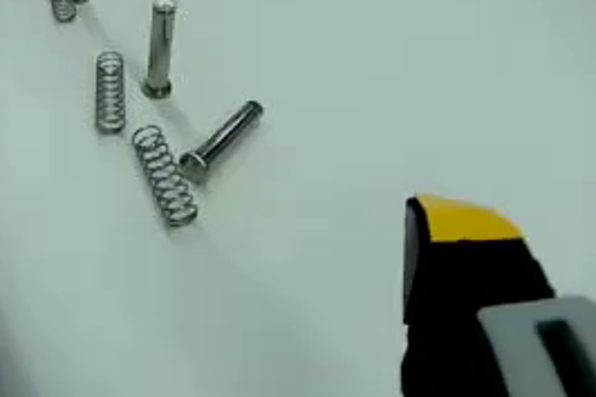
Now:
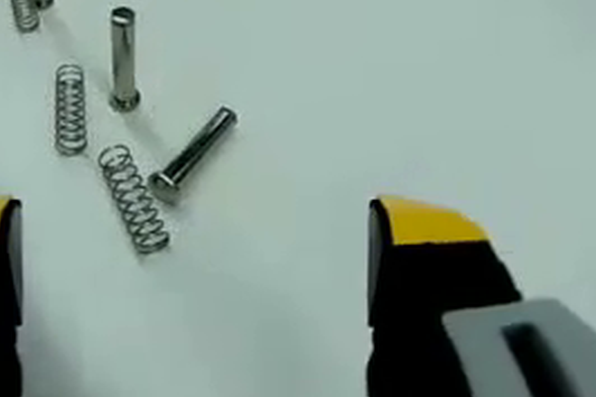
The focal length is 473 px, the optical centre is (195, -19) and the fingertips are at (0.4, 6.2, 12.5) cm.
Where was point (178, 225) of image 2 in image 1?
[205, 204]
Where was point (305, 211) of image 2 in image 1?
[326, 202]
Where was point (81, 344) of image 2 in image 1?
[105, 319]
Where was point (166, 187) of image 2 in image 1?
[196, 167]
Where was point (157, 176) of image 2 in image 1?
[188, 155]
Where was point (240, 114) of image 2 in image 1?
[266, 108]
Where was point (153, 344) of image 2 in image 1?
[178, 315]
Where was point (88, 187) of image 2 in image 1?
[123, 164]
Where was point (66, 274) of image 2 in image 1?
[96, 244]
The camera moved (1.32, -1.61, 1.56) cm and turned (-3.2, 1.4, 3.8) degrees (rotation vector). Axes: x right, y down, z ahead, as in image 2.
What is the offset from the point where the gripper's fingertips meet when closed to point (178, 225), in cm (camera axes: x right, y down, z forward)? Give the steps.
In image 1: (205, 204)
Lens distortion: too large to triangulate
Estimated depth ≈ 18.4 cm
Right of the camera ≈ -0.8 cm
Down from the camera ≈ 10.5 cm
Offset = (right, down, depth) − fingertips = (-0.8, 10.5, 18.4) − (0.4, 6.2, 12.5) = (-1.2, 4.3, 5.9) cm
Is that point where the fingertips would close? no
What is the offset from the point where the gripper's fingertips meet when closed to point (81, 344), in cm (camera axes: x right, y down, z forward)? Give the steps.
In image 1: (105, 319)
Lens distortion: too large to triangulate
Estimated depth ≈ 13.3 cm
Right of the camera ≈ -4.2 cm
Down from the camera ≈ 13.4 cm
Offset = (right, down, depth) − fingertips = (-4.2, 13.4, 13.3) − (0.4, 6.2, 12.5) = (-4.6, 7.2, 0.8) cm
Is that point where the fingertips would close? no
